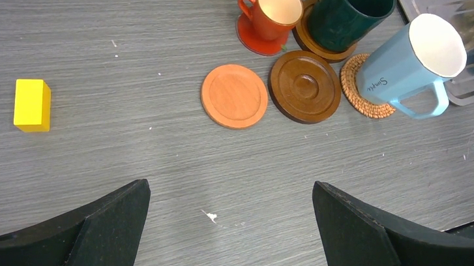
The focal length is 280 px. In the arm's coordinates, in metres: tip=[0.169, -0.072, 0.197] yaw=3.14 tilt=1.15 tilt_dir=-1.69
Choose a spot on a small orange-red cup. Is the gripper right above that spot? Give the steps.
Small orange-red cup: pixel (274, 13)
Going straight down, the gripper lands at: (191, 208)
Gap right in the image ≈ 0.088 m
Gap up in the image ≈ 0.236 m
Image right, in the arm's axes = (cos(yaw), sin(yaw)) = (cos(3.14), sin(3.14)) = (-1.000, 0.002)
Image up, in the arm's axes = (-sin(yaw), cos(yaw)) = (-0.002, -1.000)
Move = gap right * image right + gap up * image up = 0.088 * (-1.000, 0.002) + 0.236 * (-0.002, -1.000) = (-0.088, -0.236) m
Goal = tip + move = (0.169, -0.072) + (-0.088, -0.236) = (0.081, -0.308) m
Distance to move = sqrt((-0.088)^2 + (-0.236)^2) = 0.252 m
Lined up (within 0.02 m)? 0.252 >= 0.02, so no
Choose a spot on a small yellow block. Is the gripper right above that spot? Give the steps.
Small yellow block: pixel (32, 94)
Going straight down, the gripper lands at: (191, 208)
Gap right in the image ≈ -0.171 m
Gap up in the image ≈ 0.111 m
Image right, in the arm's axes = (cos(yaw), sin(yaw)) = (cos(3.14), sin(3.14)) = (-1.000, 0.002)
Image up, in the arm's axes = (-sin(yaw), cos(yaw)) = (-0.002, -1.000)
Move = gap right * image right + gap up * image up = -0.171 * (-1.000, 0.002) + 0.111 * (-0.002, -1.000) = (0.171, -0.111) m
Goal = tip + move = (0.169, -0.072) + (0.171, -0.111) = (0.340, -0.183) m
Distance to move = sqrt(0.171^2 + (-0.111)^2) = 0.204 m
Lined up (within 0.02 m)? 0.204 >= 0.02, so no
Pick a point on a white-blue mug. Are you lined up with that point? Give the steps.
White-blue mug: pixel (420, 59)
Going straight down, the gripper lands at: (191, 208)
Gap right in the image ≈ 0.238 m
Gap up in the image ≈ 0.159 m
Image right, in the arm's axes = (cos(yaw), sin(yaw)) = (cos(3.14), sin(3.14)) = (-1.000, 0.002)
Image up, in the arm's axes = (-sin(yaw), cos(yaw)) = (-0.002, -1.000)
Move = gap right * image right + gap up * image up = 0.238 * (-1.000, 0.002) + 0.159 * (-0.002, -1.000) = (-0.238, -0.159) m
Goal = tip + move = (0.169, -0.072) + (-0.238, -0.159) = (-0.069, -0.231) m
Distance to move = sqrt((-0.238)^2 + (-0.159)^2) = 0.286 m
Lined up (within 0.02 m)? 0.286 >= 0.02, so no
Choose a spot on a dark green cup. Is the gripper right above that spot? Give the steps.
Dark green cup: pixel (345, 14)
Going straight down, the gripper lands at: (191, 208)
Gap right in the image ≈ 0.176 m
Gap up in the image ≈ 0.237 m
Image right, in the arm's axes = (cos(yaw), sin(yaw)) = (cos(3.14), sin(3.14)) = (-1.000, 0.002)
Image up, in the arm's axes = (-sin(yaw), cos(yaw)) = (-0.002, -1.000)
Move = gap right * image right + gap up * image up = 0.176 * (-1.000, 0.002) + 0.237 * (-0.002, -1.000) = (-0.176, -0.237) m
Goal = tip + move = (0.169, -0.072) + (-0.176, -0.237) = (-0.007, -0.309) m
Distance to move = sqrt((-0.176)^2 + (-0.237)^2) = 0.295 m
Lined up (within 0.02 m)? 0.295 >= 0.02, so no
